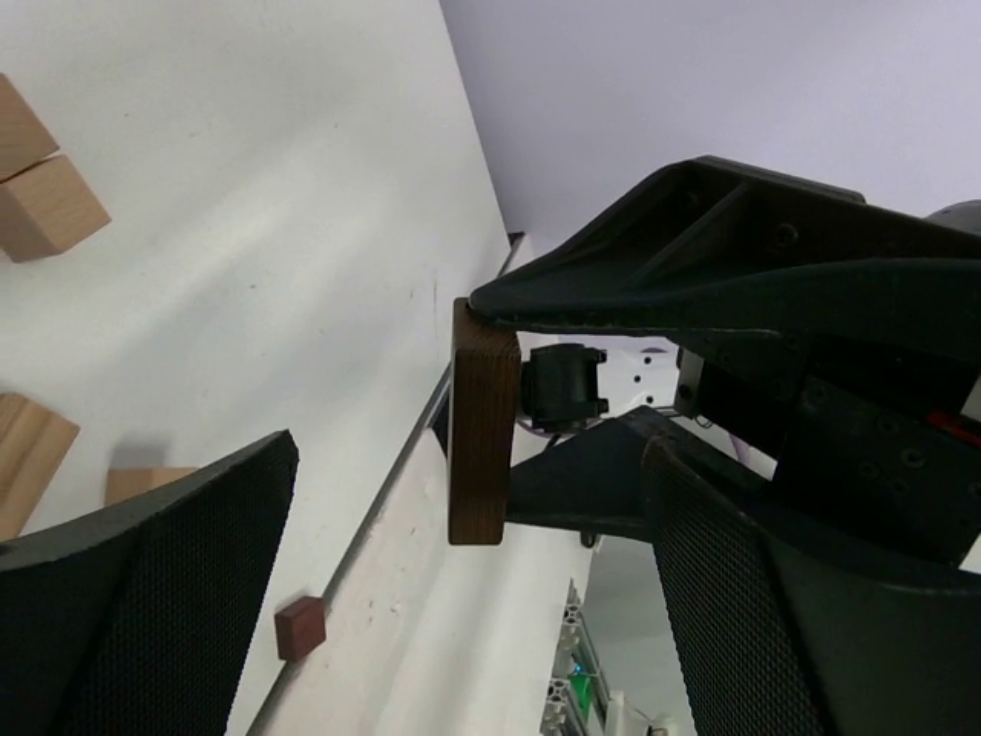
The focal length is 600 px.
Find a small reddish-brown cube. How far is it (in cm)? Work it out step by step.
Position in the image: (301, 629)
Endpoints: (276, 629), (324, 629)
Size in the image = 324 - 276 = 48 px
Real size ≈ 3.1 cm
Depth = focal length · real size / size in the image = 600 · 3.1 / 48 = 38.8 cm
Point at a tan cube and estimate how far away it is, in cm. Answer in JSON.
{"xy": [49, 207], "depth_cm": 23.3}
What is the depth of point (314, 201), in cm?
43.1
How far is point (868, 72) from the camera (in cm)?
60.7
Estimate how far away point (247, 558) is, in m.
0.121
